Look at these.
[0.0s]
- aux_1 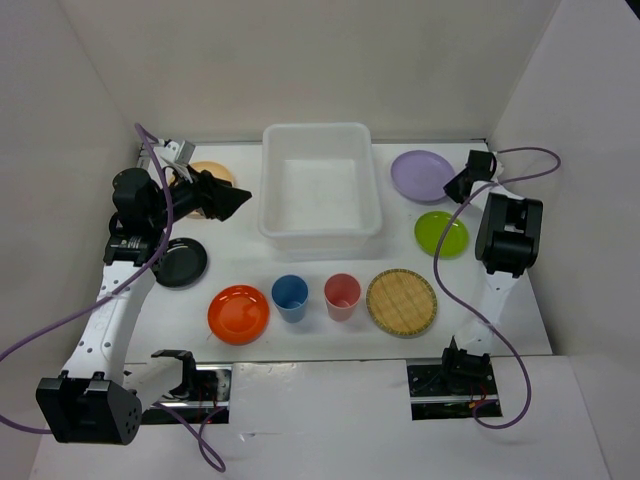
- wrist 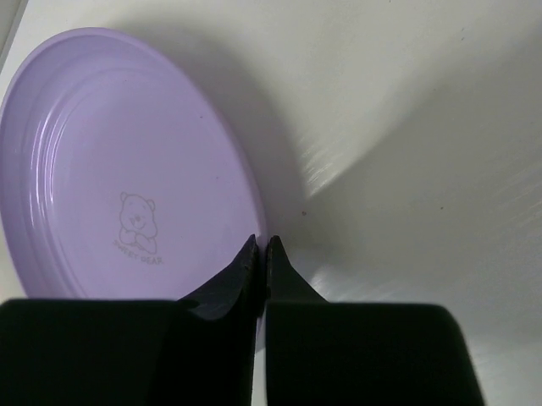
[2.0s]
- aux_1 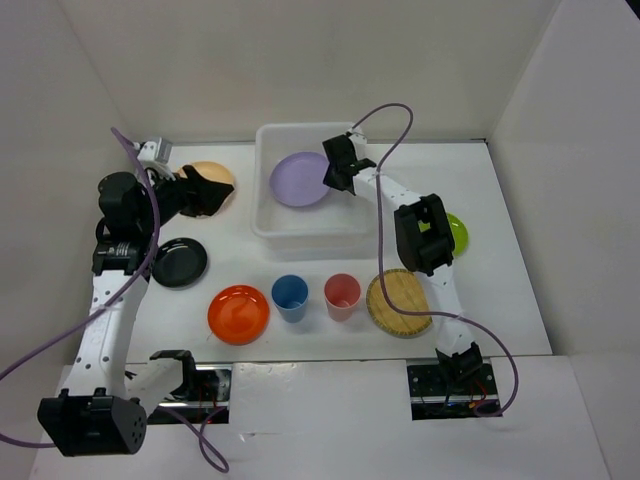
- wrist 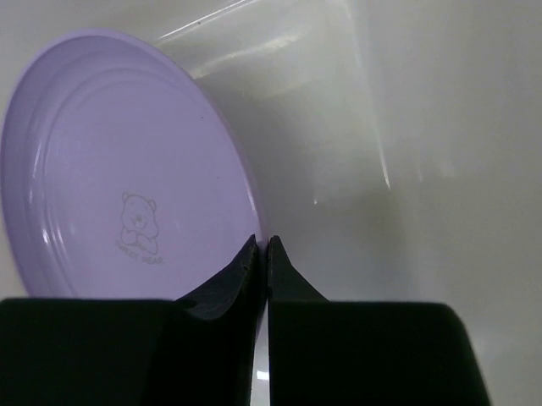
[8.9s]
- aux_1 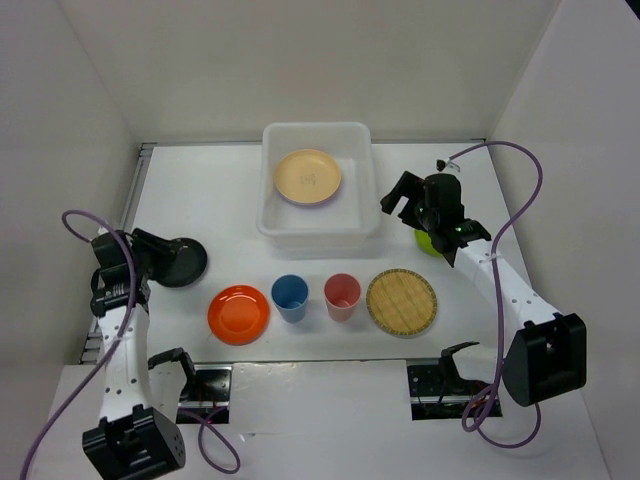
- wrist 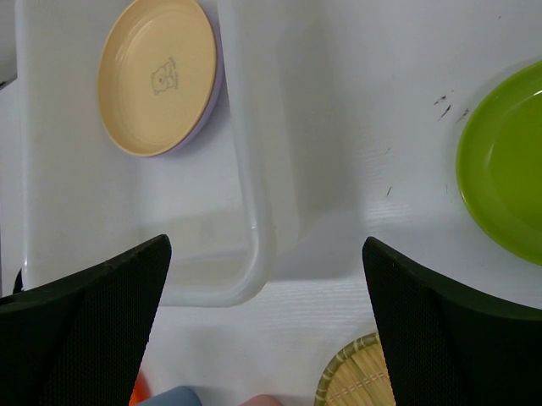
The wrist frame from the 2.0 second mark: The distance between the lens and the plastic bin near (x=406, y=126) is 6.3 inches.
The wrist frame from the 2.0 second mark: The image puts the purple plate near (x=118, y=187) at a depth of 7.6 inches.
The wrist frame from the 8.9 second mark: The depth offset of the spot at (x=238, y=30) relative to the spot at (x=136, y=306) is 4.7 inches.
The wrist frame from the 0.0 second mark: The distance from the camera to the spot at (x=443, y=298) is 4.9 inches.
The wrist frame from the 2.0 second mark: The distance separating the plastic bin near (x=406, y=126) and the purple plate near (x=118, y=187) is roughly 6.3 inches.
